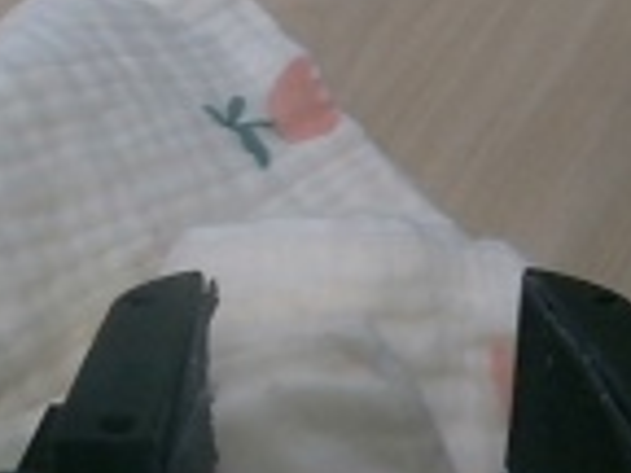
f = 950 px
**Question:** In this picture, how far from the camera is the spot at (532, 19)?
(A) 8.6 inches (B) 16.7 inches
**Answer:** A

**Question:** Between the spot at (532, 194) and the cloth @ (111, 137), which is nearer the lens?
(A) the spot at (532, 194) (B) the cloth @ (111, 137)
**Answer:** B

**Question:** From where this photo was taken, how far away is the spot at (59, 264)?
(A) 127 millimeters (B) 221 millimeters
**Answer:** A

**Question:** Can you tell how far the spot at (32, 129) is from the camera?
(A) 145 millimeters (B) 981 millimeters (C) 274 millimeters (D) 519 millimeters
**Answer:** A

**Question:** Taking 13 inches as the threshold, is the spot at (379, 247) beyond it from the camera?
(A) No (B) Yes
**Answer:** A

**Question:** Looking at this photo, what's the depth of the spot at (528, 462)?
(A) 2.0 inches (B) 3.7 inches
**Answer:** B

